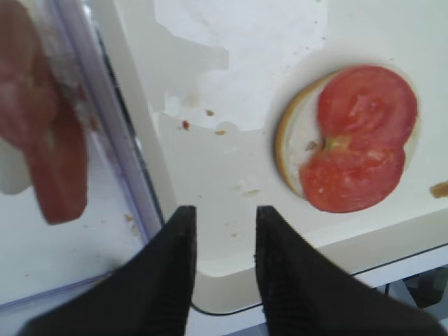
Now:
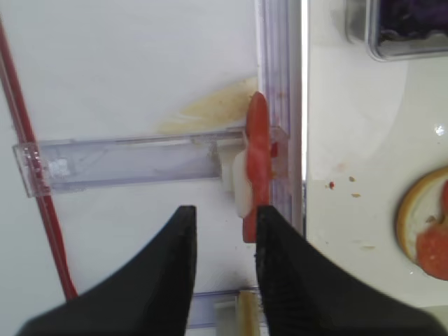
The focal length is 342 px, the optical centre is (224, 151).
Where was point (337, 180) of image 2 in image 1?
[191, 117]
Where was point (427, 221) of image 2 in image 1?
[307, 149]
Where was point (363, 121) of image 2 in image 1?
[203, 30]
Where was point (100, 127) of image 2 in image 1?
out of view
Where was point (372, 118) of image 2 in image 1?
[214, 25]
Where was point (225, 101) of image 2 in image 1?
out of view
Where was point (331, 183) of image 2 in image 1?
[184, 122]
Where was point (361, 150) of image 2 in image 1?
[211, 71]
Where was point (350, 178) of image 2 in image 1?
[207, 111]
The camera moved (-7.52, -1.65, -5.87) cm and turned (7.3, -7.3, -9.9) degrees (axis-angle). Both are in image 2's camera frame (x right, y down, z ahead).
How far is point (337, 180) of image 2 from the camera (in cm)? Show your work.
Match in image 1: (191, 117)
Lens distortion: small
Corrected for the turn = (191, 117) rotated by (-7.3, 7.3, 9.9) degrees = (237, 159)
Shift in x = 237 - 337 = -100 px
Pixels from centre = 237 - 224 = 13 px
Depth = (focal length * move right - pixels from centre * move ahead) / shift = (342 * (-7.52) - 13 * (-5.87)) / (-100) = (-2571.84 - (-76.31)) / (-100) = -2495.53 / (-100) = 25.0 cm
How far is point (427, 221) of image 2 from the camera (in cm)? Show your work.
Match in image 1: (307, 149)
Lens distortion: small
Corrected for the turn = (307, 149) rotated by (-7.3, 7.3, 9.9) degrees = (351, 212)
Shift in x = 351 - 427 = -76 px
Pixels from centre = 351 - 224 = 127 px
Depth = (focal length * move right - pixels from centre * move ahead) / shift = (342 * (-7.52) - 127 * (-5.87)) / (-76) = (-2571.84 - (-745.49)) / (-76) = -1826.35 / (-76) = 24.0 cm
